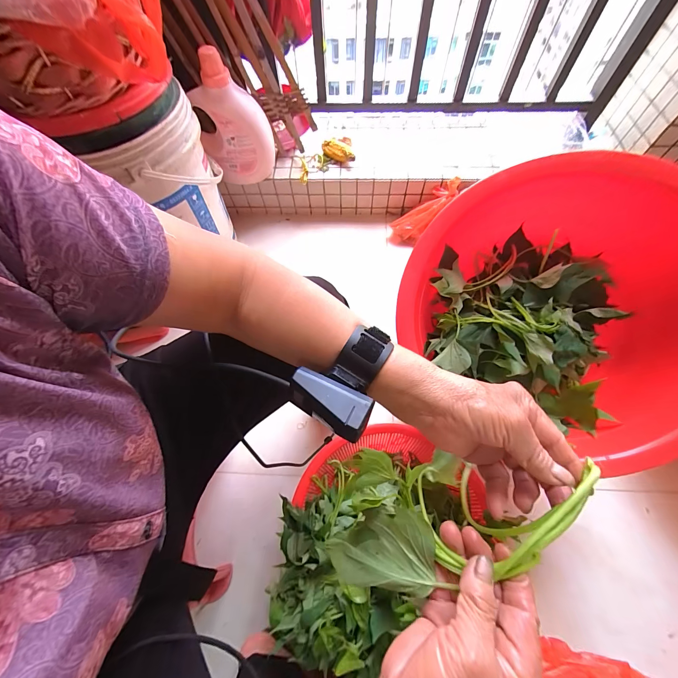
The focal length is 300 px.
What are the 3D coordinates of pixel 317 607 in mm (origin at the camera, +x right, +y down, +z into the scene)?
(-30, 366, 405)

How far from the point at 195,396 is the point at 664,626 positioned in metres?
0.91

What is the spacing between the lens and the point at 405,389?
0.781 feet

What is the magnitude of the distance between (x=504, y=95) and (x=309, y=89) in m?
0.55

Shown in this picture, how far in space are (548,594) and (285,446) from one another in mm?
557

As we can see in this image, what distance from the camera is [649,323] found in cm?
40.9

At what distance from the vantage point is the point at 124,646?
0.25 metres

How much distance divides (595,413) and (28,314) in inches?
21.94

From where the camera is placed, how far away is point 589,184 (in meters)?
0.37

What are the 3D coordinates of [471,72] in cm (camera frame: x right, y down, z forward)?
(33.4, -67.2, 74.7)

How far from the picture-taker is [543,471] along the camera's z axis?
21.0cm

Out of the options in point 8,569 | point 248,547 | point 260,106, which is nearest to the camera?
point 8,569

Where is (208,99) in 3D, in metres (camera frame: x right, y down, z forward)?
(-0.309, -0.565, 0.701)

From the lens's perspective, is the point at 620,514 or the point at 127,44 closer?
the point at 127,44

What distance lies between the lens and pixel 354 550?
0.26 metres

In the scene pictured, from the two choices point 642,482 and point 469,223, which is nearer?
point 469,223

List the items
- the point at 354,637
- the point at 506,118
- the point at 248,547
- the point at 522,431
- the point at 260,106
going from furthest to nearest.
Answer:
1. the point at 506,118
2. the point at 260,106
3. the point at 248,547
4. the point at 354,637
5. the point at 522,431

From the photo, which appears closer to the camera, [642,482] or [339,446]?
[339,446]

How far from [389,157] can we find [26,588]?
1.27m

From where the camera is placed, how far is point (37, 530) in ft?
0.54

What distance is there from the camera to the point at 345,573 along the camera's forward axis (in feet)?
0.82

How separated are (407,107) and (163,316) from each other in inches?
35.64

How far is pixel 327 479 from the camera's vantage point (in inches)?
22.18
